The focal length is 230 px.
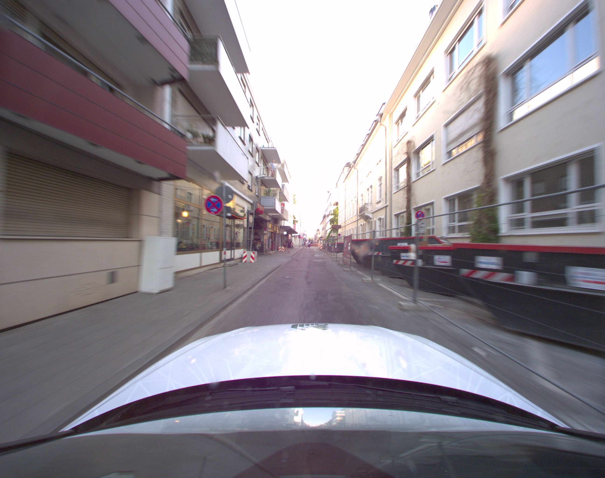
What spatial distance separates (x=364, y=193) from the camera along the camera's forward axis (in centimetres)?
2931

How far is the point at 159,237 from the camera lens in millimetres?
6034

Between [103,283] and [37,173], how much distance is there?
232 centimetres

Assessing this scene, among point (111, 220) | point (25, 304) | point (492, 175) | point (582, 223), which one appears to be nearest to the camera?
point (25, 304)

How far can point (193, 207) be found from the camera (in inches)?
367

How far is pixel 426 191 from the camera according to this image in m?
13.9

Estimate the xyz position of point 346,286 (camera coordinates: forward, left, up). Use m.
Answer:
(7.61, -1.34, -1.63)

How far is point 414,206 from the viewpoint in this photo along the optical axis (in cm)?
1548

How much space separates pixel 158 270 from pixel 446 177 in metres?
13.3

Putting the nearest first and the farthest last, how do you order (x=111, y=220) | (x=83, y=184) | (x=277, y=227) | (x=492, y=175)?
(x=83, y=184)
(x=111, y=220)
(x=492, y=175)
(x=277, y=227)

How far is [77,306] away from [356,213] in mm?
32572

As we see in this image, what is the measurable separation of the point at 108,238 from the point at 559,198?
50.4 ft

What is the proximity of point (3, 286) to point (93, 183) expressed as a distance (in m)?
2.54

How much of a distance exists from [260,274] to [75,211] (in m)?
6.63

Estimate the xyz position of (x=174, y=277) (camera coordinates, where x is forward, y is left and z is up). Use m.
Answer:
(6.48, 3.80, -1.13)

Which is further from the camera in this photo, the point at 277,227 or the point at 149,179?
the point at 277,227

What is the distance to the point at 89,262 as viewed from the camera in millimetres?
4633

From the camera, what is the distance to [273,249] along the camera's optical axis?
97.8 feet

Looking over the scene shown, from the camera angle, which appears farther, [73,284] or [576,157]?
[576,157]

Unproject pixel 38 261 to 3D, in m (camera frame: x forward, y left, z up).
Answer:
(3.77, 4.46, -0.38)

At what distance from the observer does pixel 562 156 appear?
20.9ft

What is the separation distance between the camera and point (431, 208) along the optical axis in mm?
13610

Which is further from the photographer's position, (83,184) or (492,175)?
(492,175)
